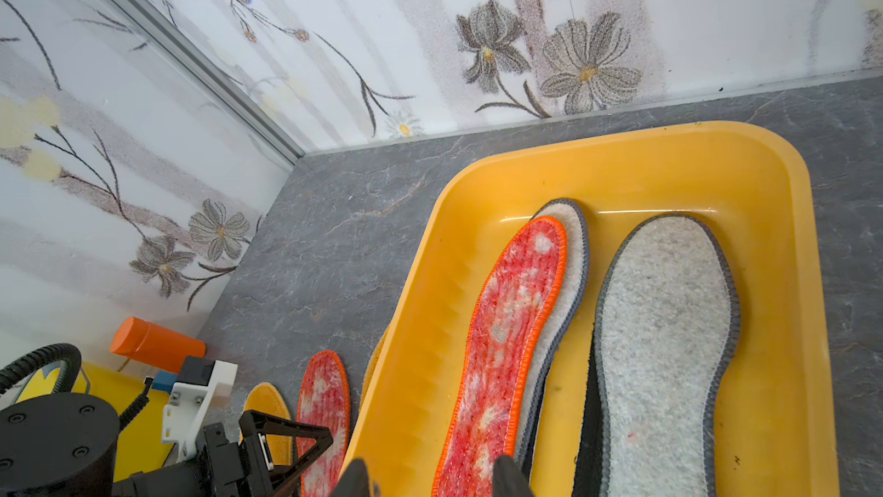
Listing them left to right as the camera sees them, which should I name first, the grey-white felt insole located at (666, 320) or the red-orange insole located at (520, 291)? The red-orange insole.
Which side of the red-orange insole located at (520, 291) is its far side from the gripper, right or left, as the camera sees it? Right.
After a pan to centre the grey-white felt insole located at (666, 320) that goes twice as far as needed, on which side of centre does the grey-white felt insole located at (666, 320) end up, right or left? Left.
